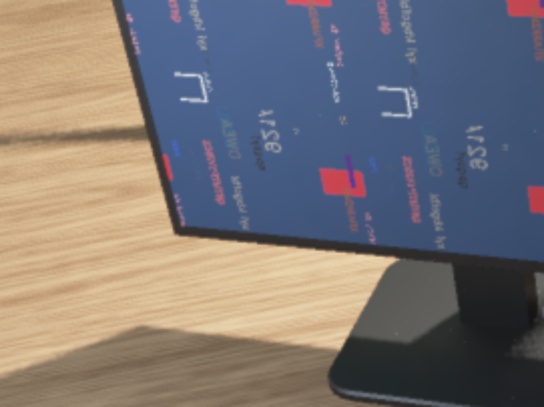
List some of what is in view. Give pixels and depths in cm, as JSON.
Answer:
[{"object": "monitor", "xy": [482, 87], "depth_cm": 112.0}]

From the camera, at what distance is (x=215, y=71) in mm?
1204

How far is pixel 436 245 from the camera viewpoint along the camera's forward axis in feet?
4.00

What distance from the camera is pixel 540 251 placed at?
1.18m

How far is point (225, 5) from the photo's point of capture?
3.825 ft

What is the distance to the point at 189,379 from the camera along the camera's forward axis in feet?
4.23

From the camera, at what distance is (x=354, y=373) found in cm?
124.2
